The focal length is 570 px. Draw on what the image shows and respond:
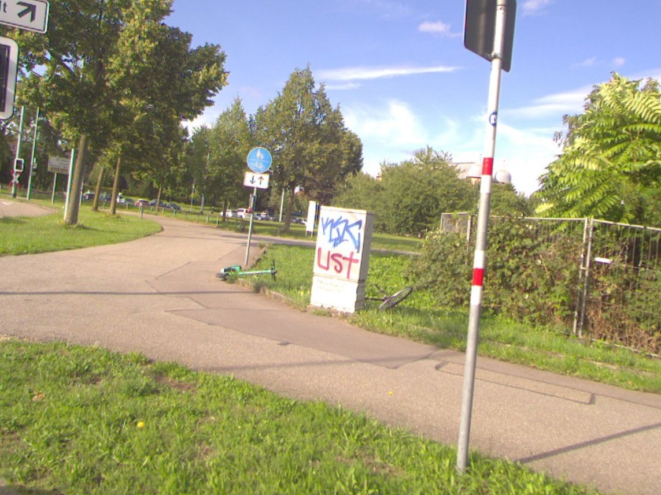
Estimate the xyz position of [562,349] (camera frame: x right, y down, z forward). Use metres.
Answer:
(2.85, 1.20, 6.96)

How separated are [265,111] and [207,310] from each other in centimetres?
2547

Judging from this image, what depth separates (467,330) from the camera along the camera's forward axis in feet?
24.7

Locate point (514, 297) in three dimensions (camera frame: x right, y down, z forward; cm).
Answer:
(349, 92, 1074)

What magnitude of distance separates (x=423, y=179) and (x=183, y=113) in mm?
45342

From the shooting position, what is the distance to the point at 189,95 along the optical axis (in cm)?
1785

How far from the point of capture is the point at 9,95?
23.6 ft

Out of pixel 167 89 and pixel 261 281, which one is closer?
pixel 261 281

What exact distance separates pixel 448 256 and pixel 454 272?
0.81m

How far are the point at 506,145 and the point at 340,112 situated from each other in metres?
27.3

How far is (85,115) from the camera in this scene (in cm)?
1736

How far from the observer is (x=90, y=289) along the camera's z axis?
856 cm

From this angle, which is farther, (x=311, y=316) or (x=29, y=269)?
(x=29, y=269)

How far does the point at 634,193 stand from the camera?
872 centimetres

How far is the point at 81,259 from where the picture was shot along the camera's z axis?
38.6 ft

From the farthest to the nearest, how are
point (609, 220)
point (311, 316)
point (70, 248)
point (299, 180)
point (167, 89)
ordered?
1. point (299, 180)
2. point (167, 89)
3. point (70, 248)
4. point (609, 220)
5. point (311, 316)

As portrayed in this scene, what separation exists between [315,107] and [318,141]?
1.95m

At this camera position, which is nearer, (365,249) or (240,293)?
(365,249)

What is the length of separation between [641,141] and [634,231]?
145cm

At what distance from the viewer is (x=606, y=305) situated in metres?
8.90

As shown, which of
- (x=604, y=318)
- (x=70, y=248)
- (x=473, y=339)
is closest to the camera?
(x=473, y=339)

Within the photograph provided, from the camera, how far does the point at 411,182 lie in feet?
207

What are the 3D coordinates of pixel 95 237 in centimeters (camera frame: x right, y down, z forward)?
(-701, -31, 1725)
